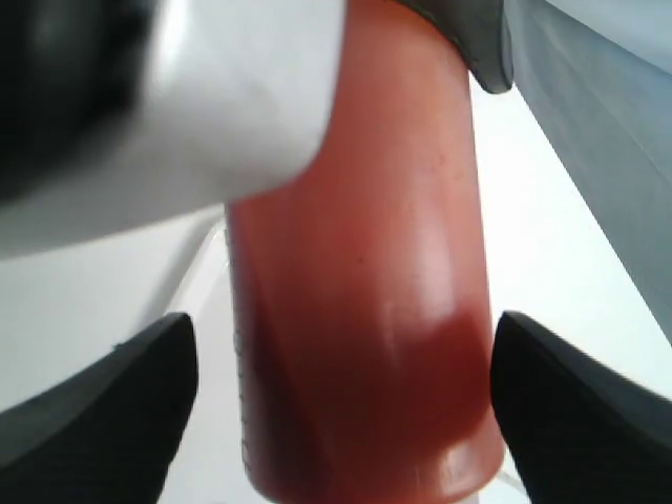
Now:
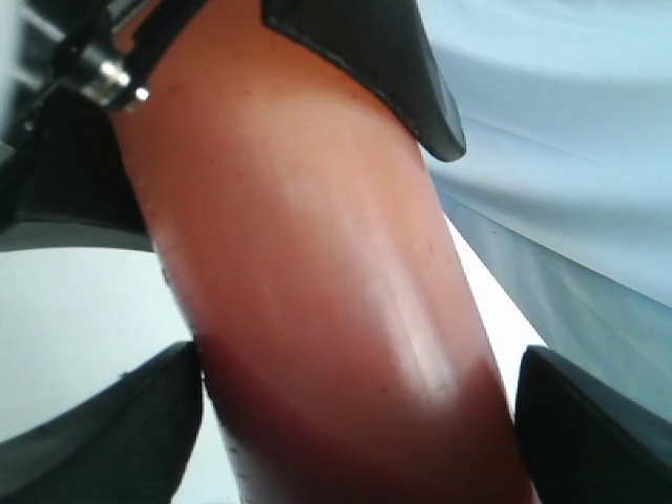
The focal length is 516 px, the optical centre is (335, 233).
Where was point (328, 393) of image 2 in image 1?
on the gripper
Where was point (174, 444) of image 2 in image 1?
on the gripper
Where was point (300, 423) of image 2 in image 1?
on the gripper
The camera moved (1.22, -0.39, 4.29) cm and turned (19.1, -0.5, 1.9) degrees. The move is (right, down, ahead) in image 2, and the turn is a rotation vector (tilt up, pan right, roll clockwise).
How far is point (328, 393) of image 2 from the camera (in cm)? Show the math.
Match in image 1: it moves with the camera, so can't triangulate
Depth: about 8.0 cm
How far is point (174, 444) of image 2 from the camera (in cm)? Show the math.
Match in image 1: it moves with the camera, so can't triangulate
Depth: about 10.4 cm
